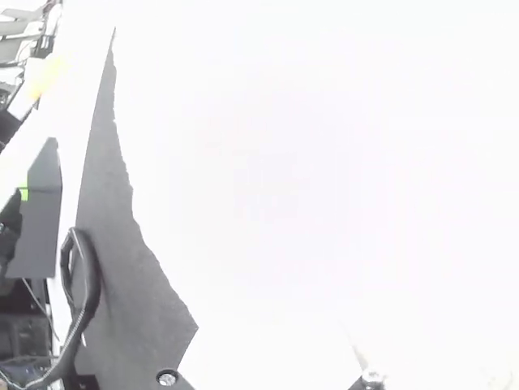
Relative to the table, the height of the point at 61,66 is 1.5 inches.
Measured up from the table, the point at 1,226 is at 2.9 inches.
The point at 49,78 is 1.8 inches above the table.
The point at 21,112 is 2.4 inches above the table.
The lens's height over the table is 3.5 inches.
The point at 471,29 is 0.0 inches above the table.
